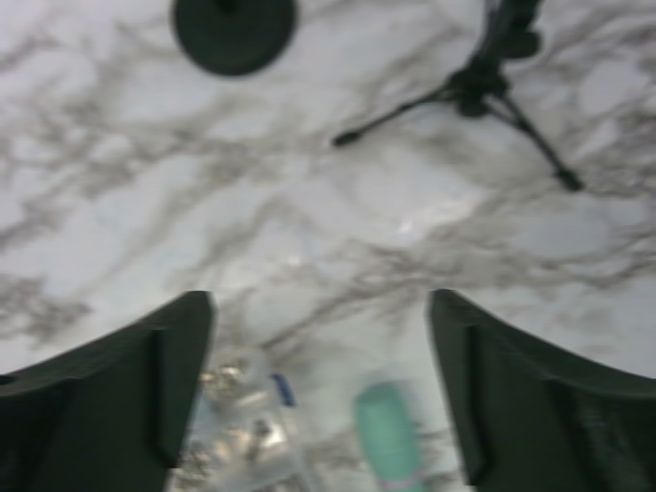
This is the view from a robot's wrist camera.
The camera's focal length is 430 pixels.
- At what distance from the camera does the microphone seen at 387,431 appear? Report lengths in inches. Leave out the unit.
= 12.8
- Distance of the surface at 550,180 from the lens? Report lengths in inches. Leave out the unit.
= 13.6
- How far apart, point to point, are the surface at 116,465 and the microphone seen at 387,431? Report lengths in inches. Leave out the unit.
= 10.8
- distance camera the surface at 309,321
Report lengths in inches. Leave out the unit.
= 14.5
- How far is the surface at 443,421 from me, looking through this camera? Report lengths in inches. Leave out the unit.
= 14.0
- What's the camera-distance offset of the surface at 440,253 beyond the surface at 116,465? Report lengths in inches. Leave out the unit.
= 10.7
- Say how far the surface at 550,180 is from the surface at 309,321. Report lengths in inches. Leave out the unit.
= 9.1
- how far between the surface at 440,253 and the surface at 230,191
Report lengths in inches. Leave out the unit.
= 7.4
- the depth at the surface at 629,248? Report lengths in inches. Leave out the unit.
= 13.3
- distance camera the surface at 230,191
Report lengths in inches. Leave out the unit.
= 14.9
